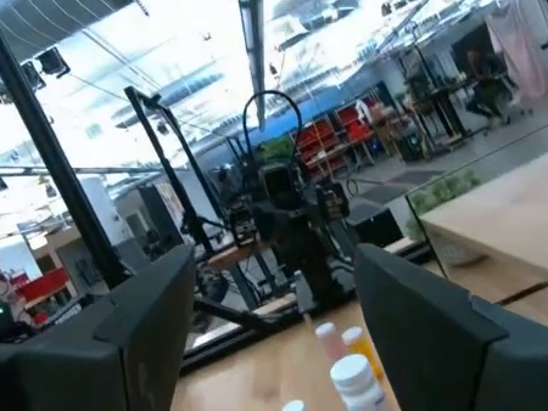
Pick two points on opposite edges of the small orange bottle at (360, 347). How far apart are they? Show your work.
True span ≈ 6.7 cm
Edges: (348, 328), (380, 377)
Span in the image = √((380 - 348)² + (377 - 328)²) = 59 px
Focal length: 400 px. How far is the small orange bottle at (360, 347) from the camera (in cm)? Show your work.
Distance from the camera = focal length · true span / span in the image = 400 · 6.7 / 59 = 45.4 cm
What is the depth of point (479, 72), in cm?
438.3
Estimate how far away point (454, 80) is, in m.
4.557
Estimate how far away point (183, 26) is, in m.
3.550
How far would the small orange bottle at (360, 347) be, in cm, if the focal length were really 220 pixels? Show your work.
Distance from the camera = focal length · true span / span in the image = 220 · 6.7 / 59 = 25.0 cm
